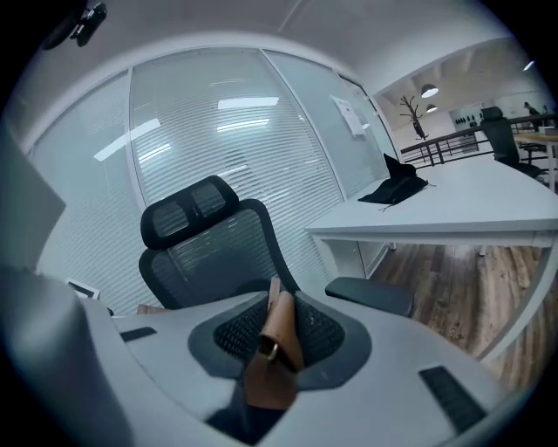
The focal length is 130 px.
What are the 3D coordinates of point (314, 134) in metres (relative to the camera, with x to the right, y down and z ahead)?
(0.240, -0.646, 0.817)

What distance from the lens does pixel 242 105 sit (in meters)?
0.610

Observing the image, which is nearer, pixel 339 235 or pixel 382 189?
pixel 339 235

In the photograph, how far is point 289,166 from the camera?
2.371ft

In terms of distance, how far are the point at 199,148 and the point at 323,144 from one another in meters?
0.792

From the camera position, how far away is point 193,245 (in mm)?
421

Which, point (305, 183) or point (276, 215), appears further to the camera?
point (305, 183)

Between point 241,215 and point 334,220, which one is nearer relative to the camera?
point 241,215

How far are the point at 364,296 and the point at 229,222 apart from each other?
1.612 ft

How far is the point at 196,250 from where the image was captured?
0.420 m

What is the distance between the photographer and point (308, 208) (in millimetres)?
761

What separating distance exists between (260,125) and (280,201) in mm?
467

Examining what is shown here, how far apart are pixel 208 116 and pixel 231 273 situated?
783 millimetres

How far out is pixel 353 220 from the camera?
1.641 feet

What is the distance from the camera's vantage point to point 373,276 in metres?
1.052

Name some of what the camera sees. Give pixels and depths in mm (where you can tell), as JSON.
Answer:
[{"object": "chair", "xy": [209, 235], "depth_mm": 447}, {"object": "metal ring", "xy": [274, 353]}]

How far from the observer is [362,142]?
1.095 meters

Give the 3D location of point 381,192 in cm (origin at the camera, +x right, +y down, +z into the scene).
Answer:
(54.5, -17.4, 60.2)
